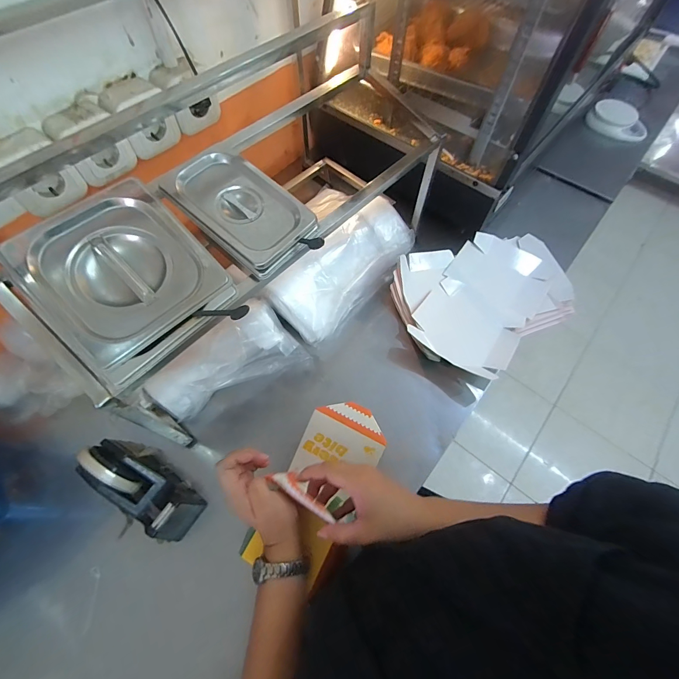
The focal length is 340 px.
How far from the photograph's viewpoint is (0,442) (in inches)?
22.86

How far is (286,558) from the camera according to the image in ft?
1.18

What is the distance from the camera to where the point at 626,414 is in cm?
155.3

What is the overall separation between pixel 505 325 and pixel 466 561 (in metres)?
0.46

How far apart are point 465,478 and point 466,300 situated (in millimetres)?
896

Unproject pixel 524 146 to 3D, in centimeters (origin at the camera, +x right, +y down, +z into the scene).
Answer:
(29.9, -31.2, 55.4)

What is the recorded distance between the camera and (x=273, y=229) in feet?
1.39

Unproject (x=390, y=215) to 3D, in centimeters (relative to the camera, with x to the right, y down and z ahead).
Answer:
(9.7, -23.9, 66.1)

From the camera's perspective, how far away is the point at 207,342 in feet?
1.71

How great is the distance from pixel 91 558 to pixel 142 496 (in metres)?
0.12

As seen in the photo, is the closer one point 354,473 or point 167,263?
point 354,473

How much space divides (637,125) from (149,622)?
144.5 cm

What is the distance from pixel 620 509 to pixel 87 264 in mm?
571

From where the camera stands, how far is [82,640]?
0.43m

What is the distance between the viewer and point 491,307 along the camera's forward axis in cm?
64.8

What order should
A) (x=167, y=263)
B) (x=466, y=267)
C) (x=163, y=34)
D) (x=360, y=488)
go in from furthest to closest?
1. (x=466, y=267)
2. (x=163, y=34)
3. (x=167, y=263)
4. (x=360, y=488)

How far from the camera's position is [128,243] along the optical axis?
15.02 inches

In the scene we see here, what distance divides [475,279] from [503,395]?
1.09 meters

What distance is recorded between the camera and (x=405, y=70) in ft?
2.13

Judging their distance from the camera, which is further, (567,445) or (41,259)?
(567,445)

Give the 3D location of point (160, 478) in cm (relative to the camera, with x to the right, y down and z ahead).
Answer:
(-24.3, 18.9, 46.6)

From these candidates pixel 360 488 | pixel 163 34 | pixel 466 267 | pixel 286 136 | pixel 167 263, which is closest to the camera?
pixel 360 488

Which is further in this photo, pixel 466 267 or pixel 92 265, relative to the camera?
pixel 466 267
